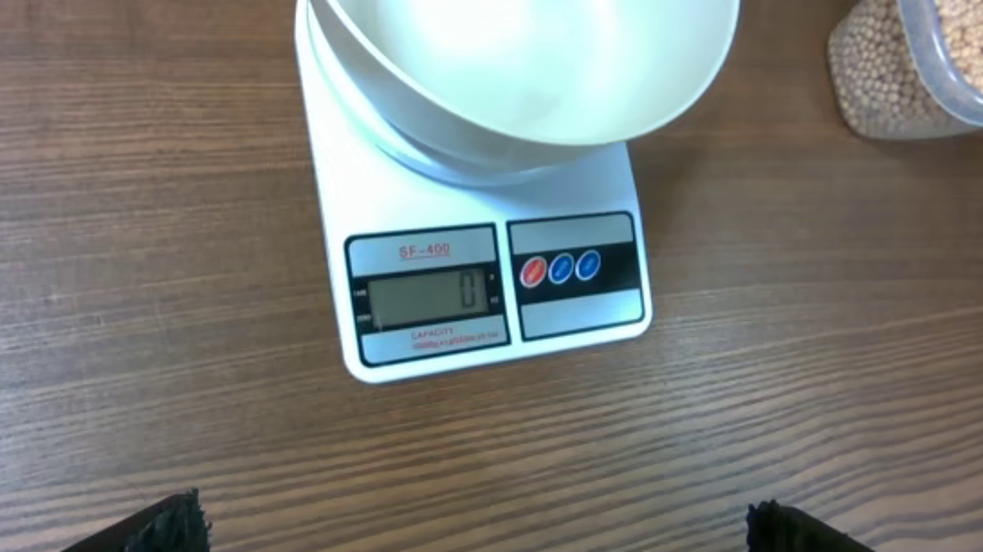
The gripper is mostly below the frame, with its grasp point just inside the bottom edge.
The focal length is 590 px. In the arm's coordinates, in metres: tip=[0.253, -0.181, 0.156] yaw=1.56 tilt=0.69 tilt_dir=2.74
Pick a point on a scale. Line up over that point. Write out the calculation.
Scale: pixel (487, 260)
Where the gripper would land: (370, 465)
Offset right in the picture ≈ 0.045 m
Offset up in the picture ≈ 0.090 m
Picture right, in the arm's axes = (cos(yaw), sin(yaw)) = (cos(1.56), sin(1.56)) = (0.011, 1.000)
Picture up, in the arm's axes = (-sin(yaw), cos(yaw)) = (-1.000, 0.011)
Move = offset right × picture right + offset up × picture up = 0.045 × (0.011, 1.000) + 0.090 × (-1.000, 0.011) = (-0.090, 0.046) m
Target = tip + move = (0.253, -0.181) + (-0.090, 0.046) = (0.163, -0.135) m
Length of the move = √((-0.090)² + 0.046²) = 0.101 m
Lined up before the move (within 0.02 m)? 0.101 ≥ 0.02, so no
